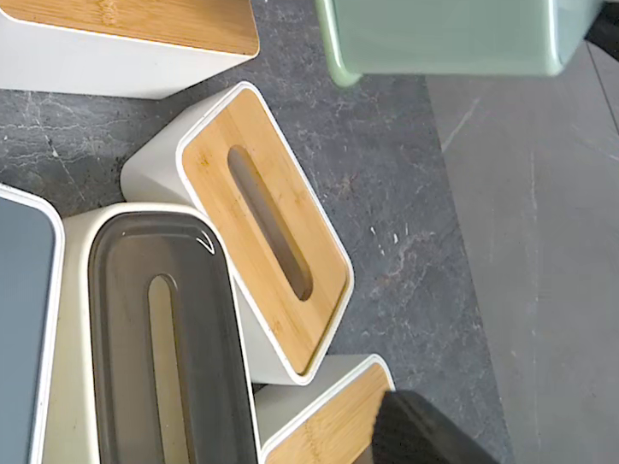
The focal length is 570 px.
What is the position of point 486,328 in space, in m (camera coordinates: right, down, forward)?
(0.215, 0.109, 0.932)

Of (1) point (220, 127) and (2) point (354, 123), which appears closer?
(1) point (220, 127)

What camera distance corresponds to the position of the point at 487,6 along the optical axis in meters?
0.266

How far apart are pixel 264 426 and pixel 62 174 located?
19.7 cm

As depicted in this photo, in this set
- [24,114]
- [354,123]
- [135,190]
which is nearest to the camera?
[24,114]

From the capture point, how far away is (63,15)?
0.262 m

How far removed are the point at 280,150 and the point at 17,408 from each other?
27.2 centimetres

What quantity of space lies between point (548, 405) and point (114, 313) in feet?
2.371

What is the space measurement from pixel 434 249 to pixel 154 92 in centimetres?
47.3

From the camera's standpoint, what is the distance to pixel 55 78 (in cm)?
32.7

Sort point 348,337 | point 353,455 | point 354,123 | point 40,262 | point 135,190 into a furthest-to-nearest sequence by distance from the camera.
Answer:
point 354,123
point 348,337
point 353,455
point 135,190
point 40,262

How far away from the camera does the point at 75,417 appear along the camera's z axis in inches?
10.69

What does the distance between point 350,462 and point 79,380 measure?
238 millimetres

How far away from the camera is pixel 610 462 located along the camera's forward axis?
86.4 cm

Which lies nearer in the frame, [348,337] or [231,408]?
[231,408]

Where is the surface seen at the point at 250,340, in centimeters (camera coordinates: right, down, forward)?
(-4.3, 6.7, 41.6)

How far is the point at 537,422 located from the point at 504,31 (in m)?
0.715

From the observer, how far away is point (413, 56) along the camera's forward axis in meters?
0.289

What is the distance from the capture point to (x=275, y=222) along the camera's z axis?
44.8 centimetres

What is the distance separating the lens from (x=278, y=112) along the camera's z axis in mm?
578

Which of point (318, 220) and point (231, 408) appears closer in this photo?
point (231, 408)

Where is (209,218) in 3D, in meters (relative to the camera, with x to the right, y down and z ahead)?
(-0.064, -0.008, 0.379)

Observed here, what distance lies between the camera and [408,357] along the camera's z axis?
2.242 feet
